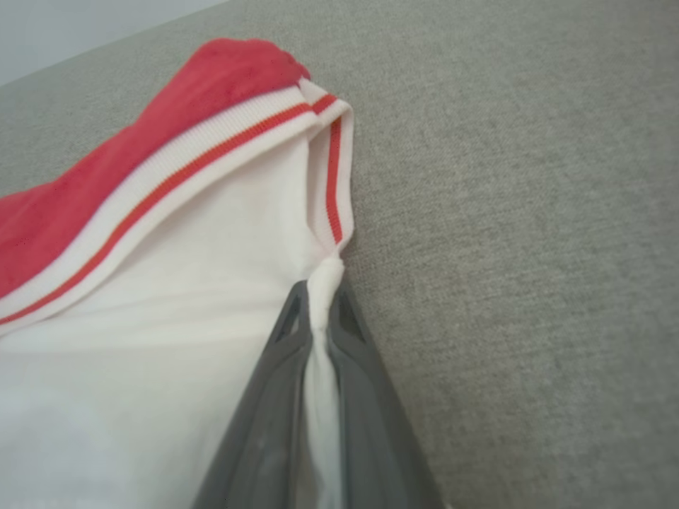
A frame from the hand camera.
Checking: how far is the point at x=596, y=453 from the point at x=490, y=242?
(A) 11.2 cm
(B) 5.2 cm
(B) 5.2 cm
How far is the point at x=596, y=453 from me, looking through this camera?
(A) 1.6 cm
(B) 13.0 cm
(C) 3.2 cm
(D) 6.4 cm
(D) 6.4 cm
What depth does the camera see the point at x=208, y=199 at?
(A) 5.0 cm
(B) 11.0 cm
(B) 11.0 cm
